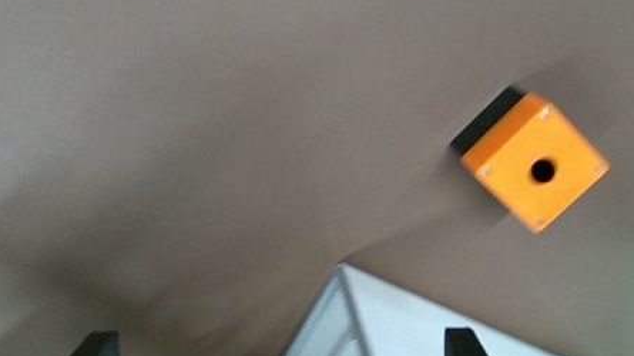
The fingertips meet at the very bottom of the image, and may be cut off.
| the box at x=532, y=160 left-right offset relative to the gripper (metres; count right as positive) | 0.17 |
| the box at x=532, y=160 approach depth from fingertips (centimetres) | 24 |
